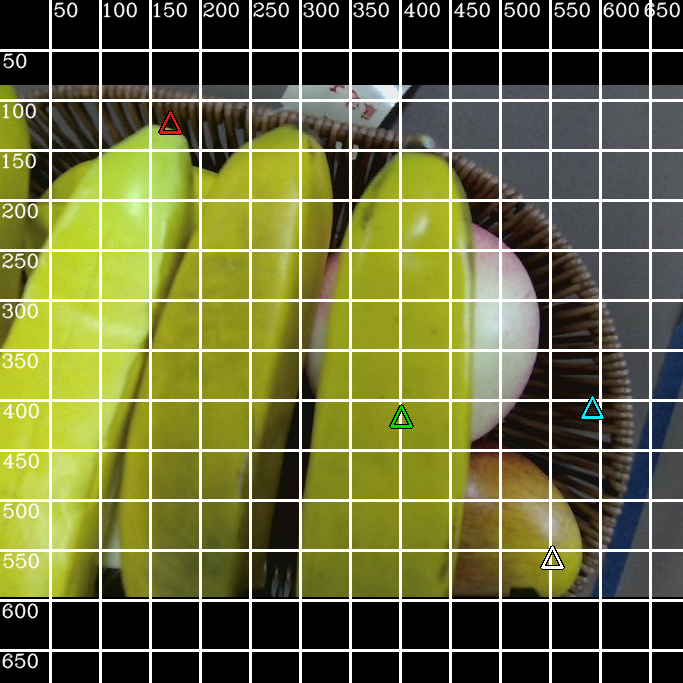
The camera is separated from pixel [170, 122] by 18.9 centimetres.
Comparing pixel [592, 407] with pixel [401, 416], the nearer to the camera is pixel [401, 416].
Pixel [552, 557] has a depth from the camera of 16.3 centimetres.
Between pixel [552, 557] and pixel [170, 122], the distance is 20.7 centimetres.
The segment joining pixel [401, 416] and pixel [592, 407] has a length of 11.4 centimetres.
